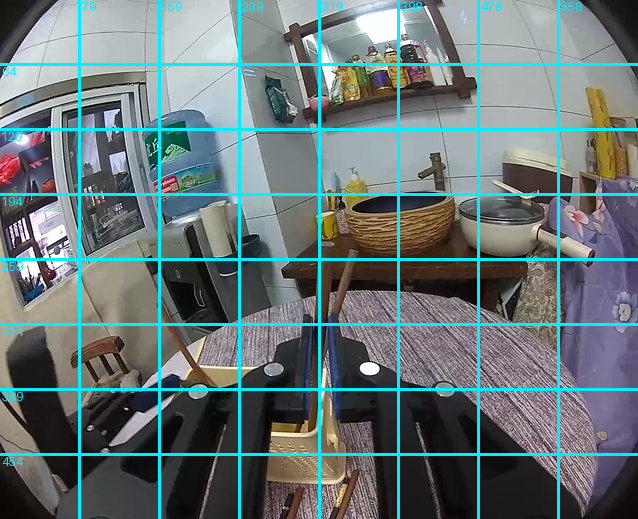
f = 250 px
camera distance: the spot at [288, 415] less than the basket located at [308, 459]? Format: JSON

{"estimate": true}

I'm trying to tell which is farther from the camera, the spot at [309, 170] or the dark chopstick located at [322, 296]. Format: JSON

{"estimate": "spot at [309, 170]"}

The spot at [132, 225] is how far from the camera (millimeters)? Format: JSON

{"estimate_mm": 819}

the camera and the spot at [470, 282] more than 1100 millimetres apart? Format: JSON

{"estimate": false}

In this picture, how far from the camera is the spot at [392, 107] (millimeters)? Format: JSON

{"estimate_mm": 853}

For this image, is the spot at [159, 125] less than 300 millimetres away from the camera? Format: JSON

{"estimate": false}

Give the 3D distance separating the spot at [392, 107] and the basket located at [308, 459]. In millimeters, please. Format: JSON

{"estimate_mm": 1110}

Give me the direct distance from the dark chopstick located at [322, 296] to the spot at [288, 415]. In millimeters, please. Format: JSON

{"estimate_mm": 64}

